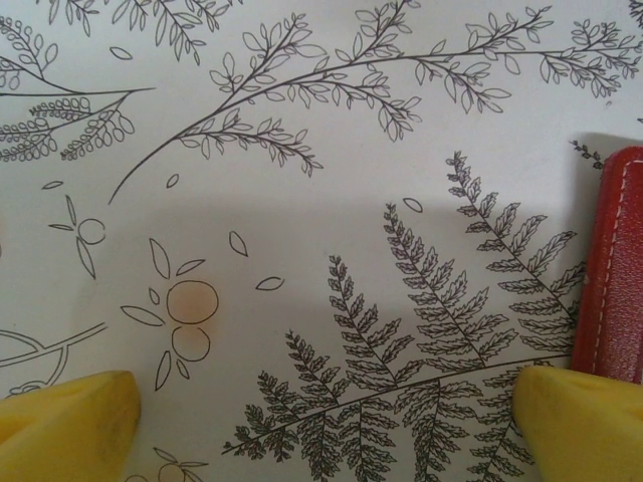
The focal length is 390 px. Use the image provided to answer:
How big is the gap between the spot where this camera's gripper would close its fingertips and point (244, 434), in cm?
2.5

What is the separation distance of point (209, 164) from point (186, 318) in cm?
3.8

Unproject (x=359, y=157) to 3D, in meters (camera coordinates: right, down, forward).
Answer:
(0.008, -0.020, 0.093)

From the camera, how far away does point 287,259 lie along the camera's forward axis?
0.308ft

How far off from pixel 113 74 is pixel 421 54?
7.5cm

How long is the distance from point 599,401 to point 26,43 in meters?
0.149

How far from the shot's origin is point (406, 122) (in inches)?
3.66

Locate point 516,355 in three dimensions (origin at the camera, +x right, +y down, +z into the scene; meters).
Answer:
(0.046, 0.027, 0.093)

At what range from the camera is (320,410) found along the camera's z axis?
0.309 feet

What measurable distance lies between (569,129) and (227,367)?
0.100 meters

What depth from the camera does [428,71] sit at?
0.093 m

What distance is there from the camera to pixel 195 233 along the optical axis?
3.73 inches

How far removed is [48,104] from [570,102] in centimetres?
12.6

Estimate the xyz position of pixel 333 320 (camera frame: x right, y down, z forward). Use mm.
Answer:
(2, 19, 94)

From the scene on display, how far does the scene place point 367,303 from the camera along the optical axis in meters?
0.094

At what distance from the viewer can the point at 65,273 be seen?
3.77 inches

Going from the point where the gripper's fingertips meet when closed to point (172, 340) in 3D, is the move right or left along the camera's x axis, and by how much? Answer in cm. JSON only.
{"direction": "left", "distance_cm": 3.9}

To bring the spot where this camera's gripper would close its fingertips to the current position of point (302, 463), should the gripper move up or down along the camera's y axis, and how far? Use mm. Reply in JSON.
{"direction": "down", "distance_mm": 20}

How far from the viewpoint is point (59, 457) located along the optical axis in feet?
0.222

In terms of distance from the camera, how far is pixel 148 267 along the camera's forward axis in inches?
3.74

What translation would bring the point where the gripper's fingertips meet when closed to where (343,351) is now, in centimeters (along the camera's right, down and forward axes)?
(0.3, -0.8, 0.0)
